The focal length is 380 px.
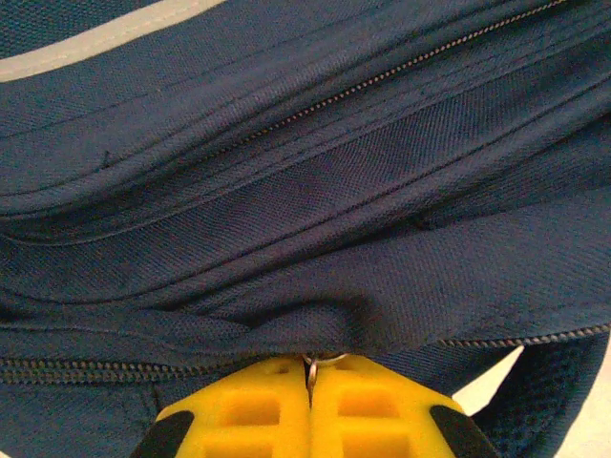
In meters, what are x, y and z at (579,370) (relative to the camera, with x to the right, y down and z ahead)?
(0.073, 0.038, 0.098)

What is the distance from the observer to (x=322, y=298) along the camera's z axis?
3.44 inches

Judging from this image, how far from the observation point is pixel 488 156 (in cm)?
9.3

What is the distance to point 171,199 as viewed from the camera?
3.73 inches

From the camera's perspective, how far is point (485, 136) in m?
0.09

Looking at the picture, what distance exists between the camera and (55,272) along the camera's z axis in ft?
0.31

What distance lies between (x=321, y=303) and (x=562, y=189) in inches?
2.85

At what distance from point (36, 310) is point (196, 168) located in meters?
0.05

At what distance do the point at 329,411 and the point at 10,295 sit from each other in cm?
8.4

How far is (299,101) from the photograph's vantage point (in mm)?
92

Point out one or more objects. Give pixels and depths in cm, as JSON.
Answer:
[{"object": "bag", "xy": [305, 191], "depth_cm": 9.4}]

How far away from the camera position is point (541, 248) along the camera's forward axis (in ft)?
0.28

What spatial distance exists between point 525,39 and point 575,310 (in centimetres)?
7.0

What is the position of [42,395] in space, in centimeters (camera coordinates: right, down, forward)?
(-6.8, 4.3, 9.6)

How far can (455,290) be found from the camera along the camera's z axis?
8.3 centimetres
